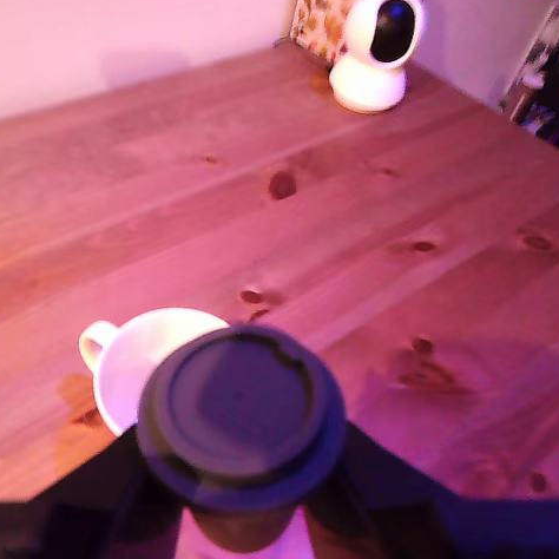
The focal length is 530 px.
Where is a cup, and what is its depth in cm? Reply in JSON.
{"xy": [243, 420], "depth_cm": 8.2}
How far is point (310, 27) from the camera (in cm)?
65.9
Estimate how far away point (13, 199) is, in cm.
45.0
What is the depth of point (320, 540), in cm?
9.7
